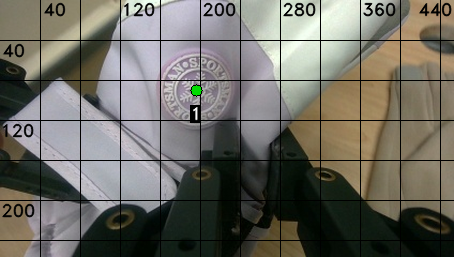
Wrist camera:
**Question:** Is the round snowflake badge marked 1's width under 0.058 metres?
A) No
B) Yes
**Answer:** B

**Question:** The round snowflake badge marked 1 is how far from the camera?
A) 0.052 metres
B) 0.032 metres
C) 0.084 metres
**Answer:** C

